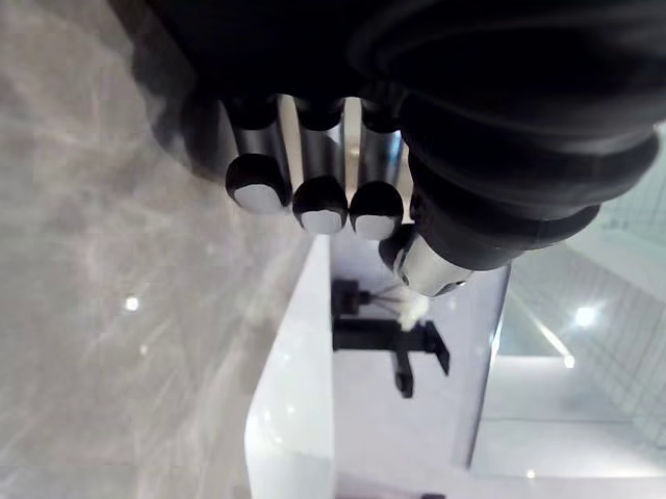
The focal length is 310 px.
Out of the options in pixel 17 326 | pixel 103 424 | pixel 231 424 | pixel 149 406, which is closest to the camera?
pixel 17 326

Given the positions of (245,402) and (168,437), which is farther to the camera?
(245,402)

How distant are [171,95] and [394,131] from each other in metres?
0.07

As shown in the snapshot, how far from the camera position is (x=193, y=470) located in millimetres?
110

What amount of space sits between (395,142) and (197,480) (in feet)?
0.46

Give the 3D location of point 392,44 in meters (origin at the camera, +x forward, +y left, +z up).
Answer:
(0.046, -0.007, 0.032)

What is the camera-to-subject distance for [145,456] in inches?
3.78

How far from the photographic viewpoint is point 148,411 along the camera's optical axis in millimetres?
88

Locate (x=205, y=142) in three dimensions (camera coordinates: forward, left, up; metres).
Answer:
(0.081, 0.036, 0.030)

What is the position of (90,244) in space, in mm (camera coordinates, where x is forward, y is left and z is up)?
(45, 37, 2)

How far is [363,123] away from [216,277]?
76 millimetres

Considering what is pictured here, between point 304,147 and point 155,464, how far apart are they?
0.380 feet

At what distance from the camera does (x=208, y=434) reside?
0.391 ft

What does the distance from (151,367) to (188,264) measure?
0.04 meters

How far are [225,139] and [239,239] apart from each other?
0.04 m

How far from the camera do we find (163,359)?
0.223 ft

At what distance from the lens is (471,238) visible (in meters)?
0.07

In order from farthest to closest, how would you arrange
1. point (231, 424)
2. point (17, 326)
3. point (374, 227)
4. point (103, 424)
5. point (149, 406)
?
point (231, 424)
point (374, 227)
point (149, 406)
point (103, 424)
point (17, 326)

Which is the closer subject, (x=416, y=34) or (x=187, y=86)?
(x=416, y=34)

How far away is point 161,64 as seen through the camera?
0.06 metres

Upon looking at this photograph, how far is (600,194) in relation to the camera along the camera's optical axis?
0.05 m

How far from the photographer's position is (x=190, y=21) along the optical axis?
0.05 metres

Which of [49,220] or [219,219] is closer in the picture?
[49,220]
